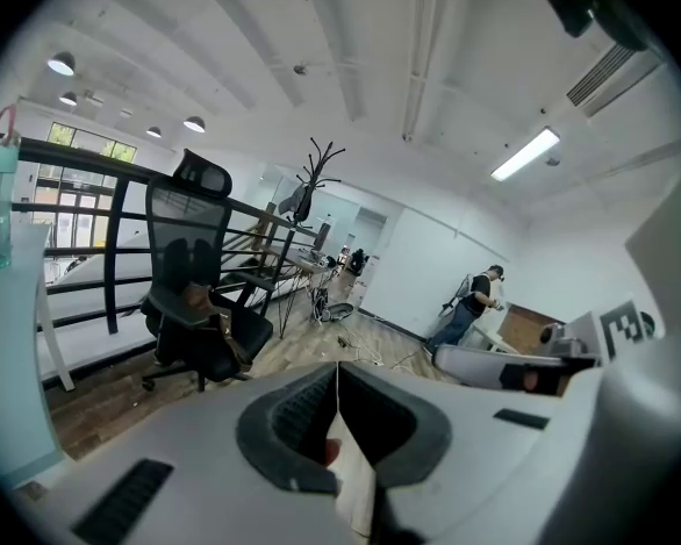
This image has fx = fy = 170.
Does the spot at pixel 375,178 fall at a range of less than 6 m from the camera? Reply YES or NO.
YES
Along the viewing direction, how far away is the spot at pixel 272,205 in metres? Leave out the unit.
3.38
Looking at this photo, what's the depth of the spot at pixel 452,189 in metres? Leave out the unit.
2.71
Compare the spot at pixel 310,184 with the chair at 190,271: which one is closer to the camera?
chair at 190,271
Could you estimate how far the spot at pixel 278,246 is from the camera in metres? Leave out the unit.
1.71
